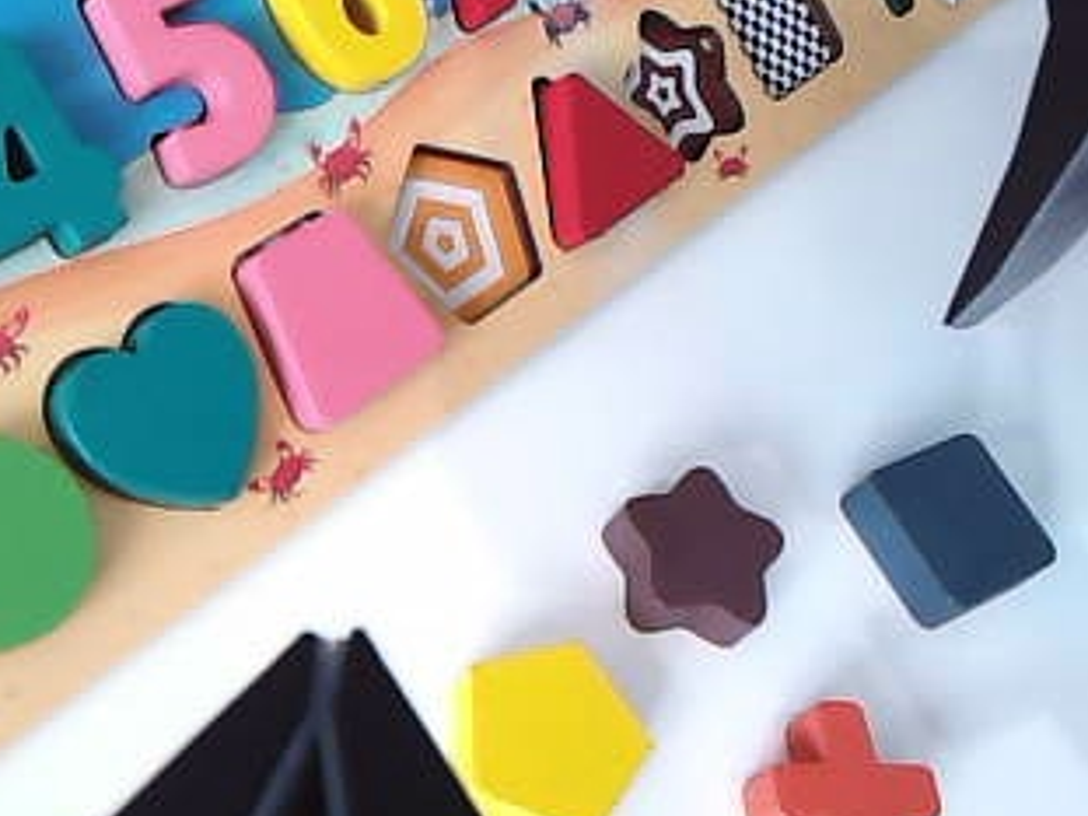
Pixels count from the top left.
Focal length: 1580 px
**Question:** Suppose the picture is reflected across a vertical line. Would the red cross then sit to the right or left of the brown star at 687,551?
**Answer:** left

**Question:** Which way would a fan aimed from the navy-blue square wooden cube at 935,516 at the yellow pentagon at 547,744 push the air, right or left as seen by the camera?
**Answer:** left

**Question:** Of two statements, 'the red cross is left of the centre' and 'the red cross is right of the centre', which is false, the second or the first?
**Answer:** the first

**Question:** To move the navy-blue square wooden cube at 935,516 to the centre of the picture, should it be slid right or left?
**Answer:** left

